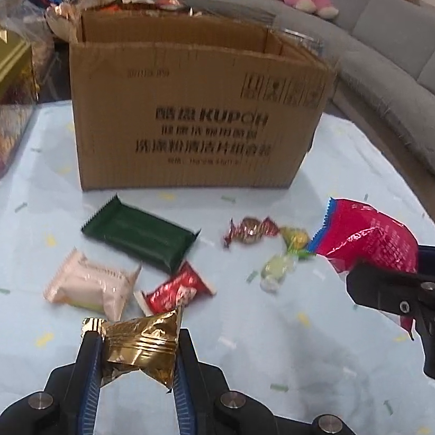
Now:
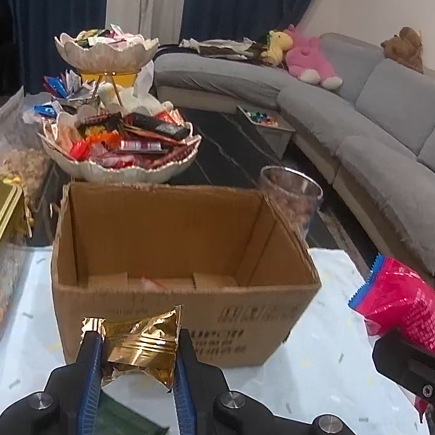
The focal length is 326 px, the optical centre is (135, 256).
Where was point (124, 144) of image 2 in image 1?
hidden
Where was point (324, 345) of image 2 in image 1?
[346, 183]
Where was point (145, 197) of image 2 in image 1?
[155, 22]
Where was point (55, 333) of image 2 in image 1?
[66, 160]
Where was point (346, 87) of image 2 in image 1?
[342, 17]
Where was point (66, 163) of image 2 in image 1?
[71, 27]
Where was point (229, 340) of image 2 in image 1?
[254, 131]
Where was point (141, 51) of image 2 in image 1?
out of view
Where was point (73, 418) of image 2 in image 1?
on the gripper
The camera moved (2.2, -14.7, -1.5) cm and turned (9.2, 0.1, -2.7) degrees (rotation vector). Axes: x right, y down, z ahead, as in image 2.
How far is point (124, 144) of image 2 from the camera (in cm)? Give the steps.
Same point in image 1: hidden, so can't triangulate
Depth by eye ~ 50.0 cm
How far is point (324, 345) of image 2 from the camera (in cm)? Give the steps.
Same point in image 1: (346, 183)
Lens distortion: too large to triangulate
Depth by eye ~ 38.0 cm
